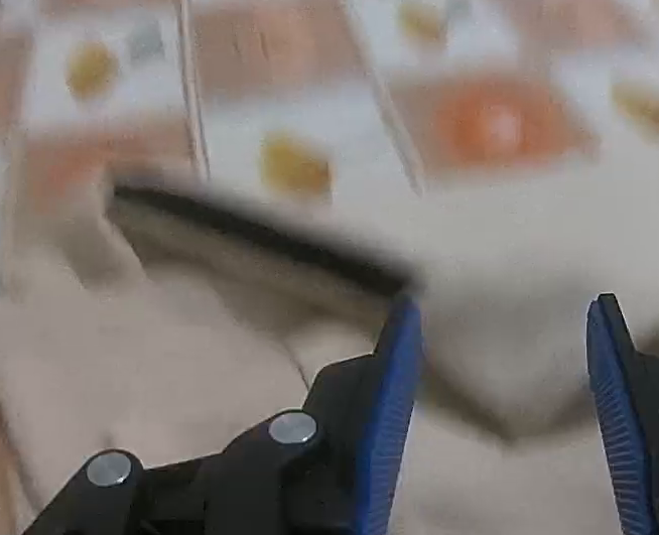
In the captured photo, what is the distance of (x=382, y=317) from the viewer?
0.684ft

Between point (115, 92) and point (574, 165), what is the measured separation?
0.242 meters

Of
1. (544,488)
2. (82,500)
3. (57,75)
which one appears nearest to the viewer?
(82,500)

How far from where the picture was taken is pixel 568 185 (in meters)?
0.256

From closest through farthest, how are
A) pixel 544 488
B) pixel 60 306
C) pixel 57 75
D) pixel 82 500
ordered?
pixel 82 500 < pixel 544 488 < pixel 60 306 < pixel 57 75

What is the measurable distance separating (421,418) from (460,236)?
0.075m

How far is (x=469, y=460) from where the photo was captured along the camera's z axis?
0.606 feet

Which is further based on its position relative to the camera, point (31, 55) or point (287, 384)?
point (31, 55)

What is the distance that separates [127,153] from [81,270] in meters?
0.081

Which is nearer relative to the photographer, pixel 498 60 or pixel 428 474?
pixel 428 474

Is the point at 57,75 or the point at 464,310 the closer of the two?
the point at 464,310

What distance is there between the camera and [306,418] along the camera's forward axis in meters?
0.087

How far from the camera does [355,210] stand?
0.852ft

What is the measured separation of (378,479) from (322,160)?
0.217m

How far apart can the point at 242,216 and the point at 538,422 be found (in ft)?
0.396

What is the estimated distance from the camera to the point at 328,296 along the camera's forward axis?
8.37 inches

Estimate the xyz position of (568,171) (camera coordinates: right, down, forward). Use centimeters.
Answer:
(10.9, -4.3, 26.6)

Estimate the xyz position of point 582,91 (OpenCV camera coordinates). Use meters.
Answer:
(0.141, -0.099, 0.317)

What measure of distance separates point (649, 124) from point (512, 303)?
175mm

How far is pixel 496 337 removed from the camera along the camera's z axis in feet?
0.649

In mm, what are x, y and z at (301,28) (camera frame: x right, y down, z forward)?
(-20, -136, 342)

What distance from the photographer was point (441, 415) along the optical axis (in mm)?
197

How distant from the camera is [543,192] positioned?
253 mm
